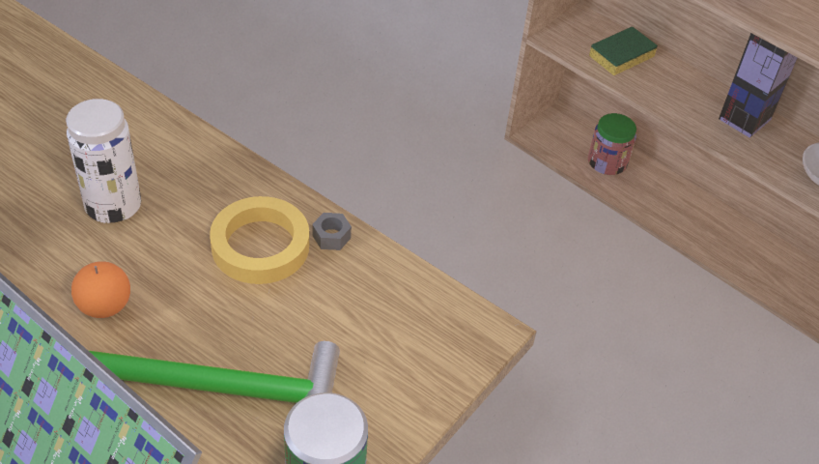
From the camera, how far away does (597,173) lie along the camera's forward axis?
229.1cm

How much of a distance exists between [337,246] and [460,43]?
145.6 cm

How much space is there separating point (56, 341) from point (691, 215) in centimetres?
158.8

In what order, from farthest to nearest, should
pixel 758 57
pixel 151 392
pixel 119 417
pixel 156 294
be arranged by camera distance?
pixel 758 57, pixel 156 294, pixel 151 392, pixel 119 417

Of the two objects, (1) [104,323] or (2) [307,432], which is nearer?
(2) [307,432]

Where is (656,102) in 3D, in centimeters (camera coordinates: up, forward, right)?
(24.6, 203.9, 47.1)

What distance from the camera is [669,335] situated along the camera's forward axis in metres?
2.028

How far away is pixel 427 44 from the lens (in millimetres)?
2563

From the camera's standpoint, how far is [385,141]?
2331 millimetres

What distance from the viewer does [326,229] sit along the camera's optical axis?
1.234 metres

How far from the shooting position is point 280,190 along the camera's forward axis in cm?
127.2

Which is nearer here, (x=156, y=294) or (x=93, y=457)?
(x=93, y=457)

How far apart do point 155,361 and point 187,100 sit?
1395 mm

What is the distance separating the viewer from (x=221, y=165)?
1293mm

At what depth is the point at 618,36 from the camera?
2123 millimetres

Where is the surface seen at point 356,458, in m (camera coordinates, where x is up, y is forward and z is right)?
(-0.197, 0.931, -0.046)

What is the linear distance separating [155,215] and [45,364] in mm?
335
